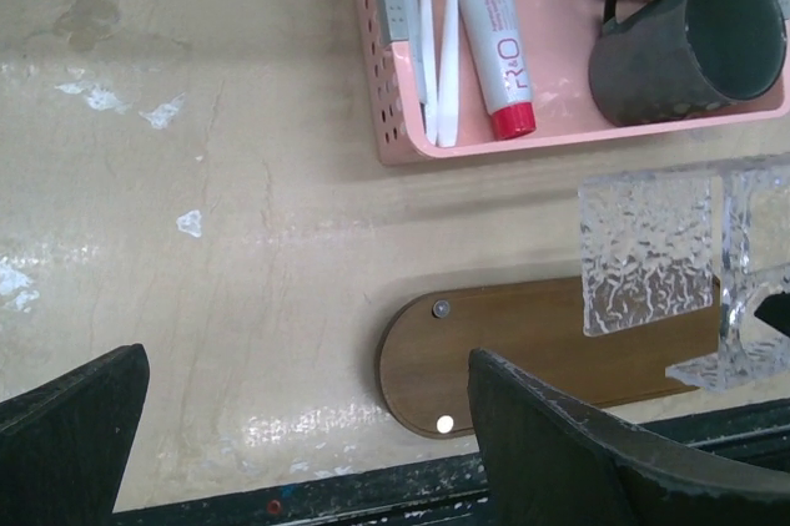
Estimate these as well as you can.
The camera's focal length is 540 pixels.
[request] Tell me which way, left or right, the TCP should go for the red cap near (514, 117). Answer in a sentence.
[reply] The side of the gripper that the red cap near (514, 117) is on is the right.
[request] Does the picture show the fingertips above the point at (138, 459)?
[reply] Yes.
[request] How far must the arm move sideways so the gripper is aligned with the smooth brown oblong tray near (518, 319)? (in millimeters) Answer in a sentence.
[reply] The left/right gap between the gripper fingers and the smooth brown oblong tray near (518, 319) measures 139 mm to the right.
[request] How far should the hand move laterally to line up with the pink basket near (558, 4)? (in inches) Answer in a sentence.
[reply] The side offset from the fingertips to the pink basket near (558, 4) works out to 7.2 in to the right.
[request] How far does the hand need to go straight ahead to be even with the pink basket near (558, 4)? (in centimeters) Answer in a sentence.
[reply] The forward distance from the fingertips along the gripper's pointing direction to the pink basket near (558, 4) is 34.8 cm.
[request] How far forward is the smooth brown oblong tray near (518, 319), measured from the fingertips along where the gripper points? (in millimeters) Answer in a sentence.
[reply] Projected onto the approach axis, the distance from the fingertips to the smooth brown oblong tray near (518, 319) comes to 147 mm.
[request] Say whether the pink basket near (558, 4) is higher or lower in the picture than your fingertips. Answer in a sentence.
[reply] The pink basket near (558, 4) is higher in the picture.
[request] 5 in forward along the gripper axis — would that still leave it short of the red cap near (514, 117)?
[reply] Yes.
